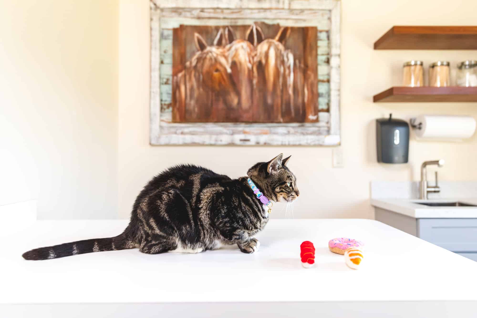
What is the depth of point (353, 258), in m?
0.66
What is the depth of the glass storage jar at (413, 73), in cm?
196.6
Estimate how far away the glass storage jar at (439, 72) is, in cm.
194.6
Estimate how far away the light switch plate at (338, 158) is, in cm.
208.8
